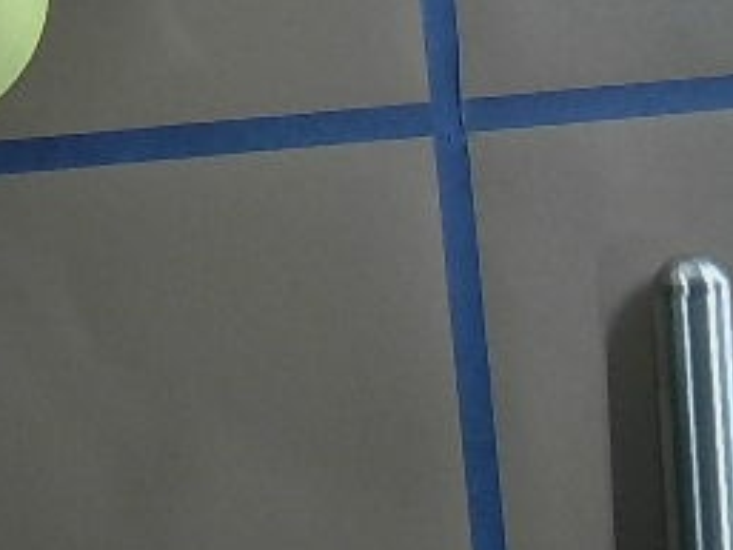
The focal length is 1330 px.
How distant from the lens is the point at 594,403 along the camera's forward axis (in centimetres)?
37.8

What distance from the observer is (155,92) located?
383 mm

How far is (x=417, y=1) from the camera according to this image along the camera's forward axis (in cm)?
38.1

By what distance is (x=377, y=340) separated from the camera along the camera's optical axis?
38.1 centimetres

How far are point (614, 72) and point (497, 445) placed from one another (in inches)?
4.44

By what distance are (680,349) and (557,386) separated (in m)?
0.038

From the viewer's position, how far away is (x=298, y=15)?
15.04 inches

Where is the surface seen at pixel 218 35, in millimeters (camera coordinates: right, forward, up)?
(-42, 383, 69)

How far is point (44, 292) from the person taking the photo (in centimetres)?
38.3

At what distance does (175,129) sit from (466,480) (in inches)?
5.13

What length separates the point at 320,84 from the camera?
1.252ft

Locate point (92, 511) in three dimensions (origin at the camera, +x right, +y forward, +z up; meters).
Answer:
(-0.078, 0.382, -0.067)

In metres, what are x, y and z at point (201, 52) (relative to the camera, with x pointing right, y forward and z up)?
(-0.047, 0.383, 0.064)

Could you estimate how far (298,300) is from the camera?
381 millimetres

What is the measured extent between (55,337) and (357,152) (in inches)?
3.97

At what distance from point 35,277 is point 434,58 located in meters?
0.130

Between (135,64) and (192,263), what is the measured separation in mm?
59

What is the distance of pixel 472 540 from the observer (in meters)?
0.379
